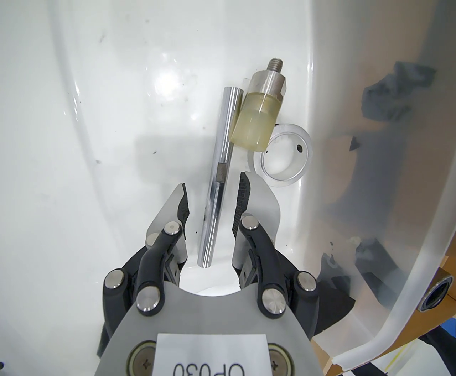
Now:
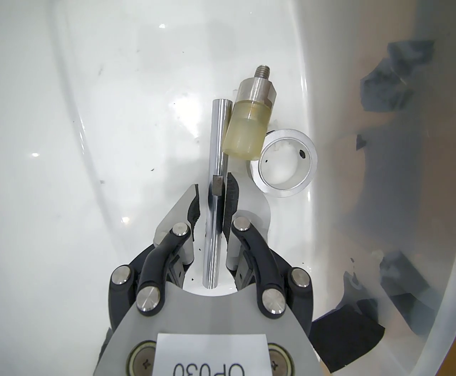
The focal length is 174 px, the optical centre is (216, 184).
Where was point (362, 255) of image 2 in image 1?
[341, 240]
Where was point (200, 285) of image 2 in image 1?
[195, 264]
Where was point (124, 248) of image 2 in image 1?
[120, 230]
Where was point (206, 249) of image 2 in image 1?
[204, 232]
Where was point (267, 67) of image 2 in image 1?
[280, 61]
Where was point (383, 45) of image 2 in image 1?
[391, 62]
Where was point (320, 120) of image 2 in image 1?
[319, 118]
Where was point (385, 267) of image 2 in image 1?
[361, 251]
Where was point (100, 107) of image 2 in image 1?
[100, 79]
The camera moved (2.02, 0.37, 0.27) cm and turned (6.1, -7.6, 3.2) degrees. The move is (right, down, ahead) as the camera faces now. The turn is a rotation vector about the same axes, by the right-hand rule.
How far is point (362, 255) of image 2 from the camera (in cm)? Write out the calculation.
In image 1: (341, 240)
Lens distortion: too large to triangulate
Depth ≈ 11.1 cm
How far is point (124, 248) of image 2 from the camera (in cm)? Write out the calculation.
In image 1: (120, 230)
Lens distortion: small
Corrected for the turn = (120, 230) rotated by (-6.1, 7.6, -3.2) degrees = (149, 252)
Parallax in x = 149 - 124 = 25 px
Pixels from centre = 149 - 216 = -67 px
Depth = (focal length · move right - pixels from centre · move ahead) / parallax = (174 · 2.02 - (-67) · 0.27) / 25 = (351.48 - (-18.09)) / 25 = 369.57 / 25 = 14.8 cm
